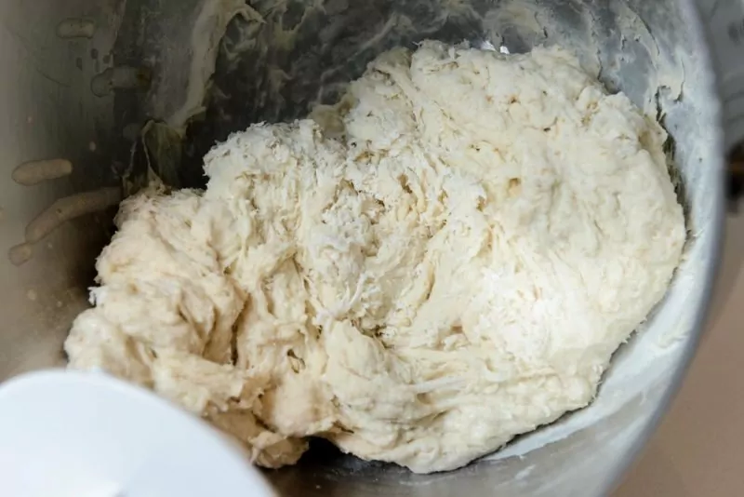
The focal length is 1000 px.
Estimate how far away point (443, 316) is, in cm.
32.2
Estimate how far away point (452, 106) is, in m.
0.336
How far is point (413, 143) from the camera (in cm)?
33.9
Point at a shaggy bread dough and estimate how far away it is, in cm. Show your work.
Pixel: (396, 261)
Edges: (71, 358), (670, 186)
Size in pixels = √((670 − 71)² + (358 − 186)²) = 623 px
Real size ≈ 19.5 cm
Distance from the camera = focal length × real size ÷ size in pixels = 1000 × 19.5 ÷ 623 = 31.3 cm
